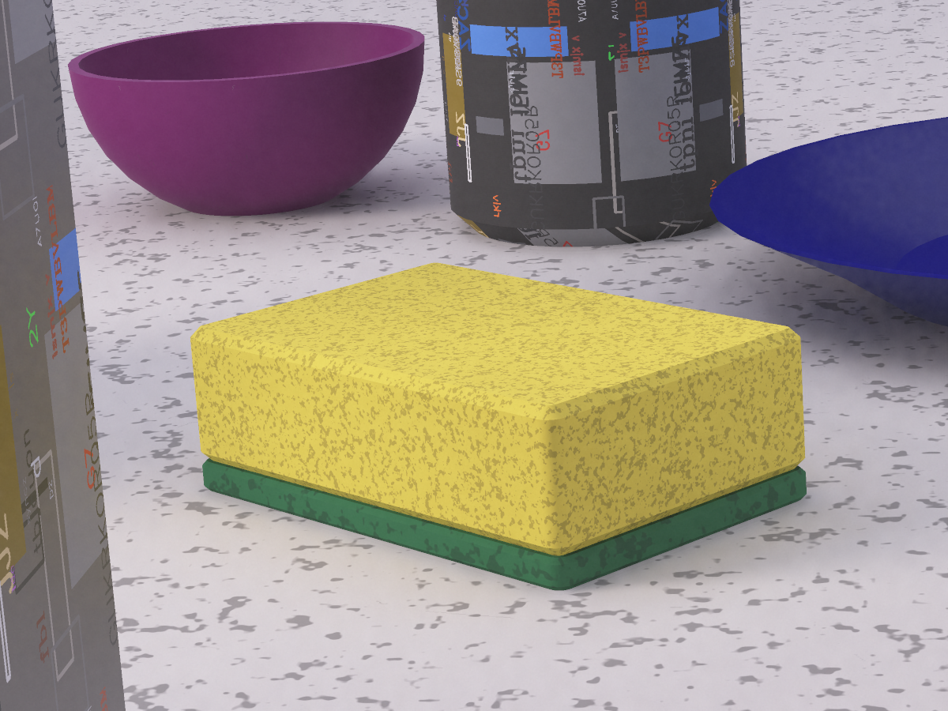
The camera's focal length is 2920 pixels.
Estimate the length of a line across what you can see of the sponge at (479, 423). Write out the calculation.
Actual size ≈ 12.0 cm
Edges: (194, 371), (806, 483)
Size in the image = sqrt((806 - 194)^2 + (483 - 371)^2) = 622 px
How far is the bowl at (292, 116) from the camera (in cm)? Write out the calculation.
Actual size ≈ 9.1 cm
Edges: (90, 132), (413, 107)
Size in the image = sqrt((413 - 90)^2 + (132 - 107)^2) = 324 px
Depth = focal length * actual size / size in the image = 2920 * 9.1 / 324 = 82.0 cm
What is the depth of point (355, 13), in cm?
119.9
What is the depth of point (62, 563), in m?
0.358
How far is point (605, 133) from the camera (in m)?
0.744
